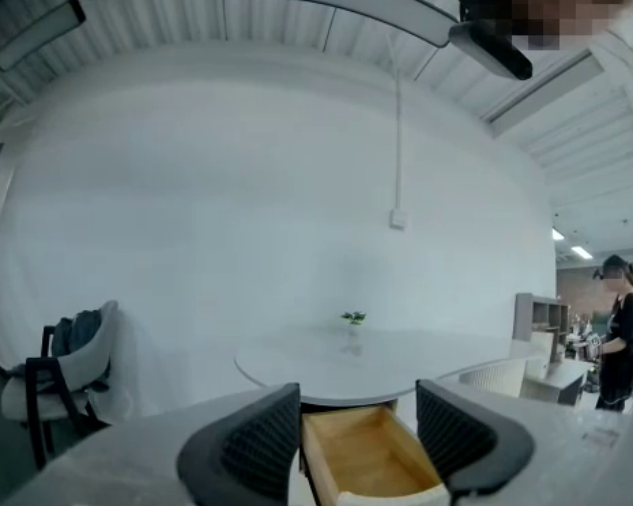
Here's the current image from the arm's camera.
Question: distance from the round white table at (361,362) to the drawer at (369,457)? Use centimeters.
Answer: 23.9 centimeters

Question: Please determine whether the drawer at (369,457) is closer to the camera than the spot at (508,279). Reply YES or NO.
Answer: YES

Question: Would you say the spot at (326,109) sits under 40 centimeters away from the camera? Reply YES or NO.
Answer: NO

Question: Between the round white table at (361,362) and the spot at (528,274), which is at greater depth?
Answer: the spot at (528,274)

